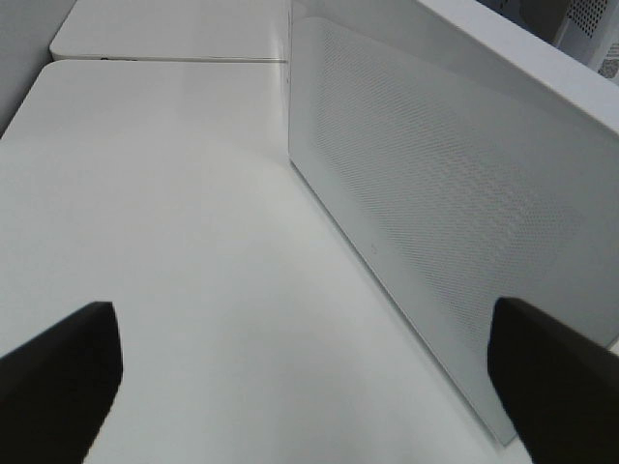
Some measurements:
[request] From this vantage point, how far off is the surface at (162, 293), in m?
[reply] 0.400
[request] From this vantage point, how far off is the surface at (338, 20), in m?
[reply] 0.331
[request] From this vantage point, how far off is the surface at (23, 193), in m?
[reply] 0.476
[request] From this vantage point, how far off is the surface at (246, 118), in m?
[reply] 0.564
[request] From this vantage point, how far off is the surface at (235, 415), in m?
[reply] 0.334
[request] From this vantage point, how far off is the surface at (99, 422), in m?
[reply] 0.109
